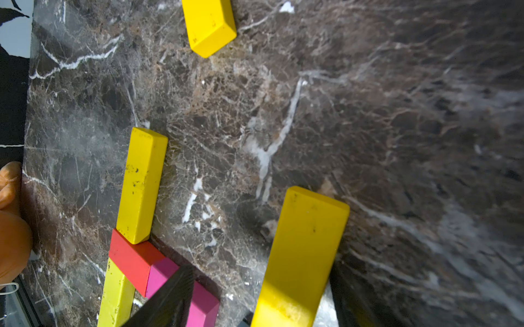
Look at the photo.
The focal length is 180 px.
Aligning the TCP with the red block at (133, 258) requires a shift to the left.
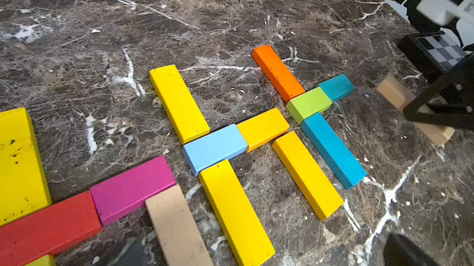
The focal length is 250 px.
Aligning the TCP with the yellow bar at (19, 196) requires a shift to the left.
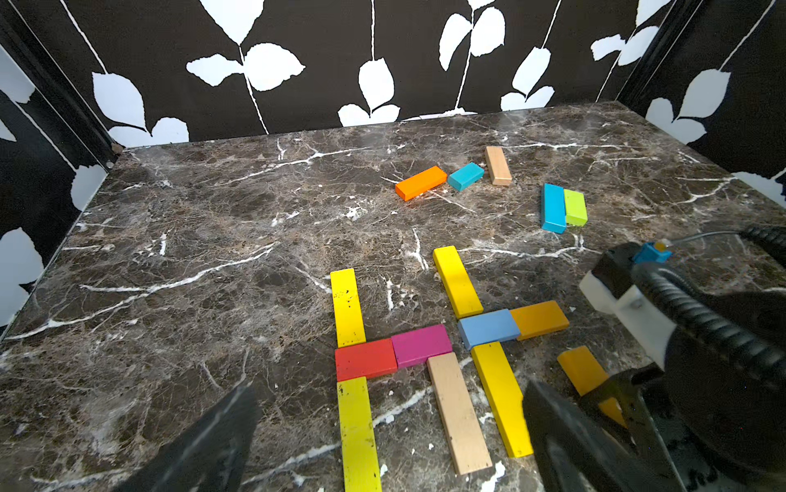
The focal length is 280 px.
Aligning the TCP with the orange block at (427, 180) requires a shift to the right.
